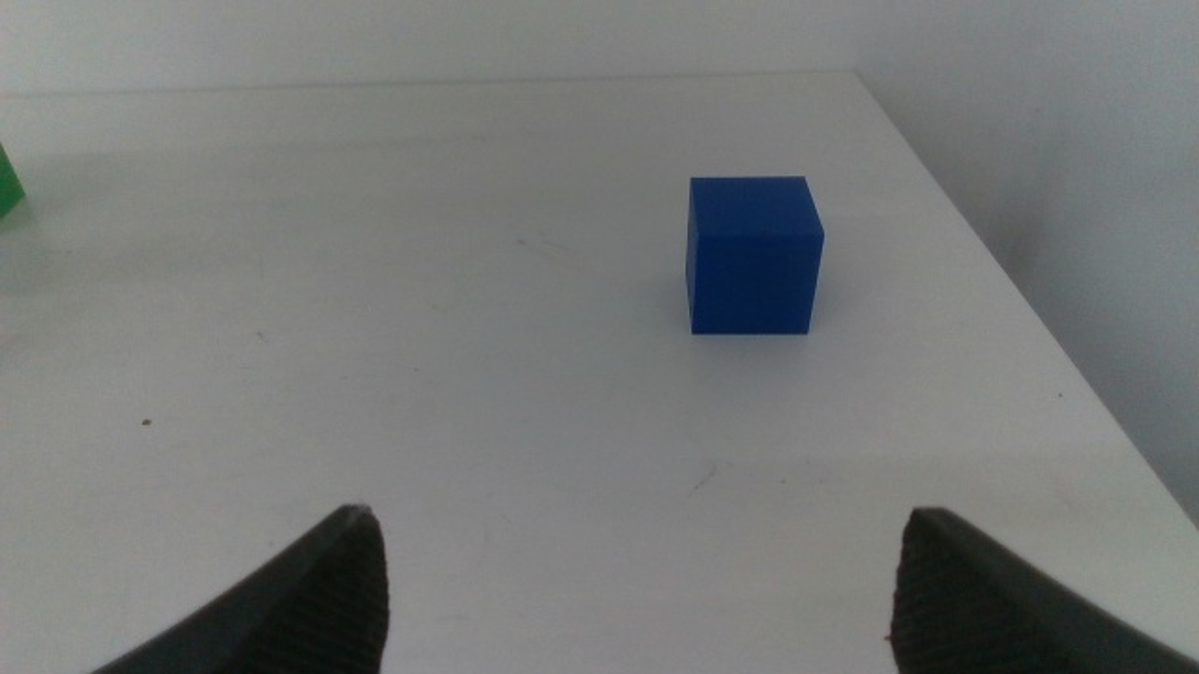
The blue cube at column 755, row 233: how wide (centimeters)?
Probably around 5.3 centimeters.
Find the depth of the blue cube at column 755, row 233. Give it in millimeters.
Its depth is about 342 millimeters.
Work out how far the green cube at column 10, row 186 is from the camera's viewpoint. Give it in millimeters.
It's roughly 462 millimeters from the lens.
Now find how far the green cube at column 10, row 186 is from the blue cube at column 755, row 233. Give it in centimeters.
Around 40.4 centimeters.
